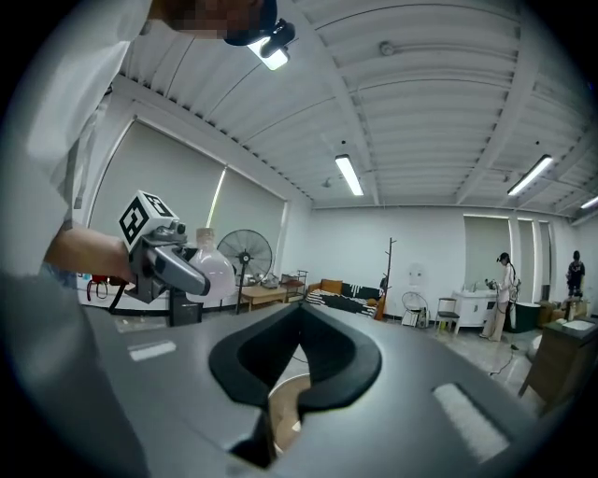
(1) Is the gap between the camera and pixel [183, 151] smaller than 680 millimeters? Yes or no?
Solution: No
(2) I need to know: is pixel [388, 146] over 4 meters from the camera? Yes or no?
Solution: No
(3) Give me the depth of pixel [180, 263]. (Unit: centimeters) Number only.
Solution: 14.1
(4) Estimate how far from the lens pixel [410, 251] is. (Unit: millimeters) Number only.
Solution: 2780
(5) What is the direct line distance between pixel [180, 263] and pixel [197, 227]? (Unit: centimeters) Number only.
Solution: 244.2
